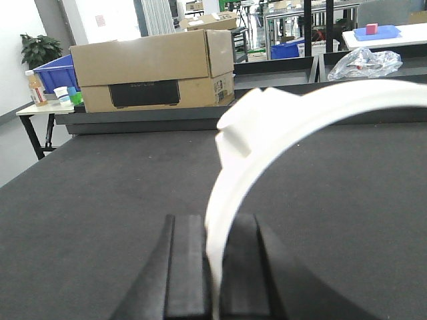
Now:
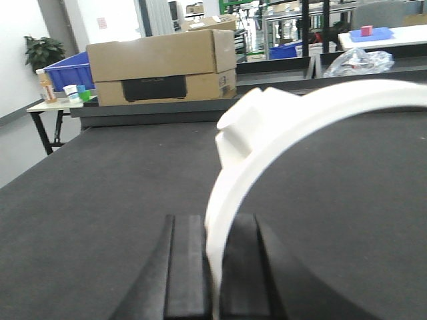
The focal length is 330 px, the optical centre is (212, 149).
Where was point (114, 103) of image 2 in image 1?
[102, 109]
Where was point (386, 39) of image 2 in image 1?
[392, 38]
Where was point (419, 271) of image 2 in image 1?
out of view
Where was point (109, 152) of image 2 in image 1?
[94, 164]
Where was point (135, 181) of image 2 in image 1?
[119, 200]
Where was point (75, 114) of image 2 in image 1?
[60, 121]
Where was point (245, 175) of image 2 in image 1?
moved
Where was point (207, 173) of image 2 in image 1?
[198, 192]
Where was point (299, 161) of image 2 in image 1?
[302, 179]
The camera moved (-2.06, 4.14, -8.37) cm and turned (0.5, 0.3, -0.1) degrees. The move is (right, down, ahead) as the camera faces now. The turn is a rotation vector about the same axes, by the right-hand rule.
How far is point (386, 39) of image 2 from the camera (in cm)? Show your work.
Same point in image 1: (392, 38)
Lens distortion: small
Corrected for the turn = (392, 38) rotated by (-0.5, -0.3, 0.1) degrees = (389, 42)
Parallax in x = 389 - 386 = 3 px, too small to triangulate
Depth by eye ~ 200.4 cm
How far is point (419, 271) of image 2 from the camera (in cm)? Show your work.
Same point in image 1: out of view, so can't triangulate
Depth by eye ~ 46.1 cm
